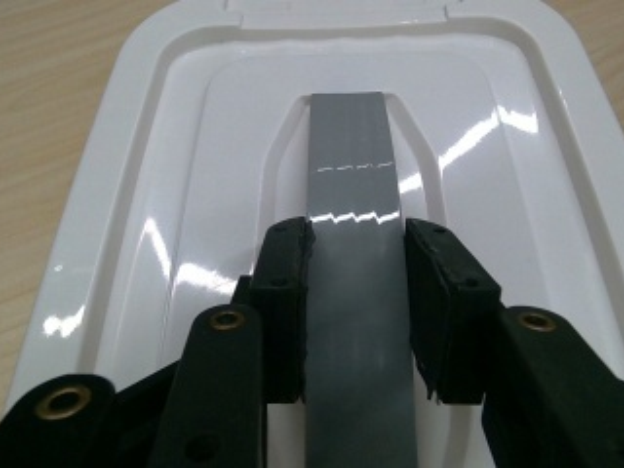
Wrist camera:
**Find the distance between the grey handle strip near <350, 166> and the spot at pixel <593, 102>. Give it in centimetres.**
about 8.7 cm

**The grey handle strip near <350, 166> vs the spot at pixel <336, 390>: is the first one nearer the camera?**
no

**What is the depth value of the spot at pixel <371, 199> in centimetres?**
about 10.3 cm

**camera to the spot at pixel <613, 41> distance pls
Give it in centimetres.**
about 25.0 cm

**Does the spot at pixel <348, 311> lie farther from the camera than the spot at pixel <158, 155>?**
no

